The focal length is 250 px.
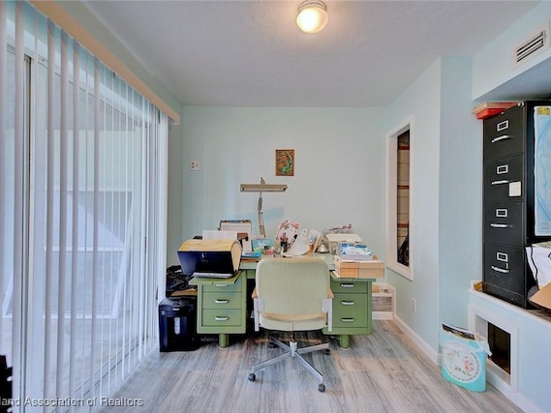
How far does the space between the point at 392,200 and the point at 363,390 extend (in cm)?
197

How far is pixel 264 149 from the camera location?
306cm

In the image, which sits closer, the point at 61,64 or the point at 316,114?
the point at 61,64

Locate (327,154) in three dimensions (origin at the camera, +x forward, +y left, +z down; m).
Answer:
(3.06, -0.63, -0.63)

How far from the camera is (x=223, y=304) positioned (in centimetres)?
220

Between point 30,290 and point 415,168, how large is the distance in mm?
2868

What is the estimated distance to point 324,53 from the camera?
1.95 meters

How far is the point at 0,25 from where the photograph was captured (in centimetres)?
101

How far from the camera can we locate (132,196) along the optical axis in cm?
188

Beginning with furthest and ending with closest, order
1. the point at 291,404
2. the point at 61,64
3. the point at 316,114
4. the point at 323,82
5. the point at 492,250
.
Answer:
the point at 316,114
the point at 323,82
the point at 492,250
the point at 291,404
the point at 61,64

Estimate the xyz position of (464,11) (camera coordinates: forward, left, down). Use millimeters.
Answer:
(1519, -1135, -1176)

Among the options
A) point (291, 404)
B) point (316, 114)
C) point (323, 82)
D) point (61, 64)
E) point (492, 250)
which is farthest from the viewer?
point (316, 114)

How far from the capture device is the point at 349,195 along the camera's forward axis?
3.06m

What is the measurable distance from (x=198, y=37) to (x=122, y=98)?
0.68 m

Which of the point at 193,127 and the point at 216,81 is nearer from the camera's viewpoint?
the point at 216,81

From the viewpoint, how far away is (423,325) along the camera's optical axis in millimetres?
2219

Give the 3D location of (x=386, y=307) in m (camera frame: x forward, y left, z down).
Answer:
(2.86, -1.26, 1.13)

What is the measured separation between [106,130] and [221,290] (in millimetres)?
1473

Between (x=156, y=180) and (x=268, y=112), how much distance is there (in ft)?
5.11

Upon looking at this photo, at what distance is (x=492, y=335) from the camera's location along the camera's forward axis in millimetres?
2034

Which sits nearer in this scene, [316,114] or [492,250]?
[492,250]

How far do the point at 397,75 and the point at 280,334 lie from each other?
268 centimetres

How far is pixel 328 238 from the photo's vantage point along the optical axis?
260cm
